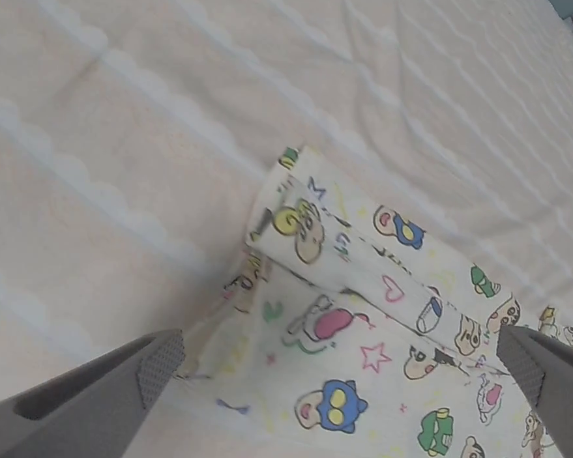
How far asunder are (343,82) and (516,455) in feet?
1.506

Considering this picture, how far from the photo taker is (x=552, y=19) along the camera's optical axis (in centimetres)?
73.5

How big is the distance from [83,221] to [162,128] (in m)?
0.077

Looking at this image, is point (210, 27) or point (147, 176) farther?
point (210, 27)

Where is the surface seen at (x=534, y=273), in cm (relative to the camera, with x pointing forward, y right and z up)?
(38.8, 33.2, -7.4)

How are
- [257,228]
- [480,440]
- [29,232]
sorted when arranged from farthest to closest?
[480,440], [257,228], [29,232]

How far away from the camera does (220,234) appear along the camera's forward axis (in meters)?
0.222

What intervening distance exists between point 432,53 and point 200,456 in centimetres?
46.2

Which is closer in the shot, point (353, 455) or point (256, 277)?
point (256, 277)

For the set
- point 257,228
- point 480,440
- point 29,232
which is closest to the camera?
point 29,232

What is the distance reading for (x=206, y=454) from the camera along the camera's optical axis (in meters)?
0.198

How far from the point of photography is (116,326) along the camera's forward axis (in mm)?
188

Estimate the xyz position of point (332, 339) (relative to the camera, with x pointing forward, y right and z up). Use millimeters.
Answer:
(233, 30, -78)

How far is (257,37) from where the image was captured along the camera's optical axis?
0.257m

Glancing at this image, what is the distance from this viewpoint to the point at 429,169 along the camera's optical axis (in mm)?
321

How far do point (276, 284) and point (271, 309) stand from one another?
16 millimetres

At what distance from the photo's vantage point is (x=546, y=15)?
2.326 ft

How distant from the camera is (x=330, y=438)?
0.229 meters

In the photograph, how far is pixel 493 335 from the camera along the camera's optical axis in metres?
0.306

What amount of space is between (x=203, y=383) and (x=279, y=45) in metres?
0.256

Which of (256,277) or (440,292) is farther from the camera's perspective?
(440,292)

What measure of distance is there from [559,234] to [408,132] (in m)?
0.363

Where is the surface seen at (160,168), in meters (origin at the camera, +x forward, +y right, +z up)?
(0.211, -0.081, 0.037)
